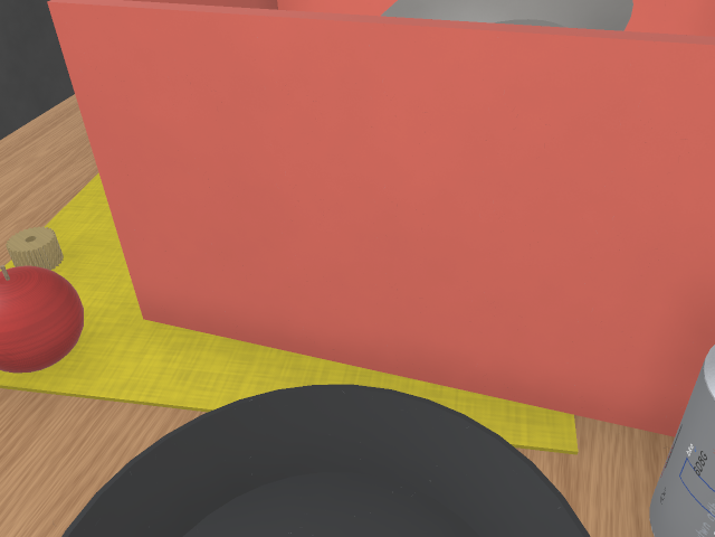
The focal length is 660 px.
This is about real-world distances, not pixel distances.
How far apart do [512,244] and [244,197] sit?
0.153 m

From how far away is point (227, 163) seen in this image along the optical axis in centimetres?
37.0

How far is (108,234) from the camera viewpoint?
571 mm

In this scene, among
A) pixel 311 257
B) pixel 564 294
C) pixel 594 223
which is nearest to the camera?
pixel 594 223

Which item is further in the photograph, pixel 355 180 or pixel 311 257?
pixel 311 257

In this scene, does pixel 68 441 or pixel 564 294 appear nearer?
pixel 564 294

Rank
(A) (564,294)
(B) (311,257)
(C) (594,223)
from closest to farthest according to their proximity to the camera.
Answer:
(C) (594,223) < (A) (564,294) < (B) (311,257)

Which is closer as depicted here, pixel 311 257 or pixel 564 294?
pixel 564 294

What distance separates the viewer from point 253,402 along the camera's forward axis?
35.5 cm

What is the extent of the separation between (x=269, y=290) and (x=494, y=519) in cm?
18.9

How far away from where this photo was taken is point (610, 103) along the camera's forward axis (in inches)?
11.10

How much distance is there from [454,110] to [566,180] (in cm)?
6.2

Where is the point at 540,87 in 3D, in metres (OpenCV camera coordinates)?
(0.080, -0.079, 0.288)

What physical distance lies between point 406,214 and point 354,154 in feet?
0.136

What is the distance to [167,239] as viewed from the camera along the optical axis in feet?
1.383

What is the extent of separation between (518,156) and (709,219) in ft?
0.293

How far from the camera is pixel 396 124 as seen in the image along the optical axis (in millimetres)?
321

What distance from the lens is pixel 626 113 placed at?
0.282m

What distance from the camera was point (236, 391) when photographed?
1.371 feet

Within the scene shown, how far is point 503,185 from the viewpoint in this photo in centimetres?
32.1

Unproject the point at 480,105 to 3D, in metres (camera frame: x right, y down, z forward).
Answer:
(0.056, -0.074, 0.302)

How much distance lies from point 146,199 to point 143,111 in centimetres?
6.1

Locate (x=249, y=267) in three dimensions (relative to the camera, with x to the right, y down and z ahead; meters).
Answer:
(-0.067, 0.000, 0.411)
